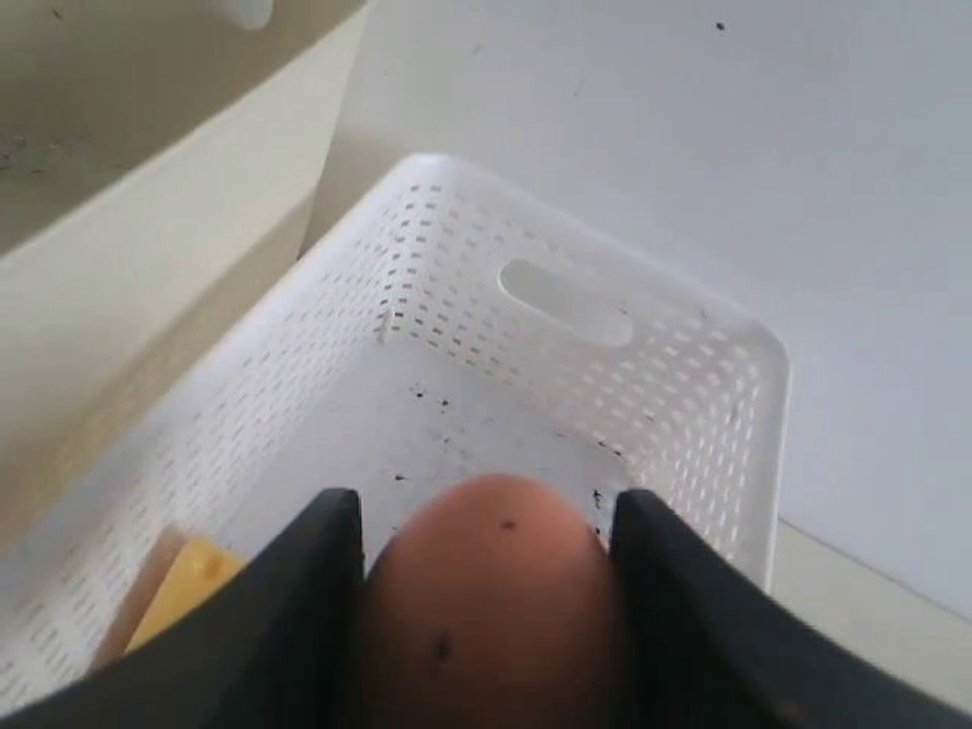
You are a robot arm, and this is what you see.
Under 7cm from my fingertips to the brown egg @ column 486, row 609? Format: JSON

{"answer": true}

